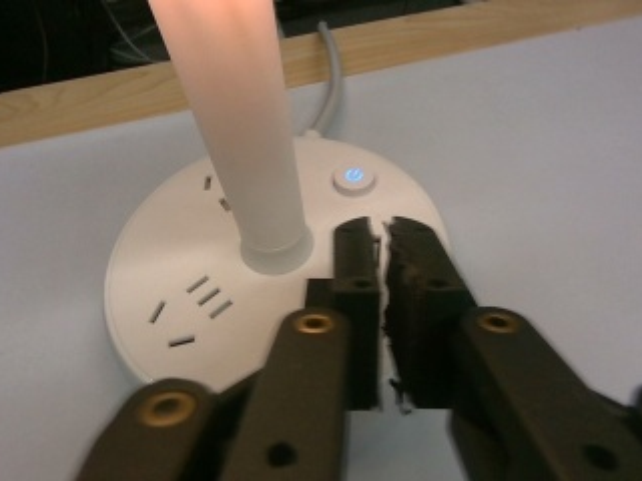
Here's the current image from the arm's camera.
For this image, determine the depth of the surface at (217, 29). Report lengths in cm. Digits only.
8.1
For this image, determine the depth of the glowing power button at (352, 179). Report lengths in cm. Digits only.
16.2
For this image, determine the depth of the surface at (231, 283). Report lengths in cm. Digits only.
14.0
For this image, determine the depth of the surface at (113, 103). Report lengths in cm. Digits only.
29.8
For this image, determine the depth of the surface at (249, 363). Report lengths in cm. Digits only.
12.2
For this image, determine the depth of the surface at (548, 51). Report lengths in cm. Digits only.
26.2
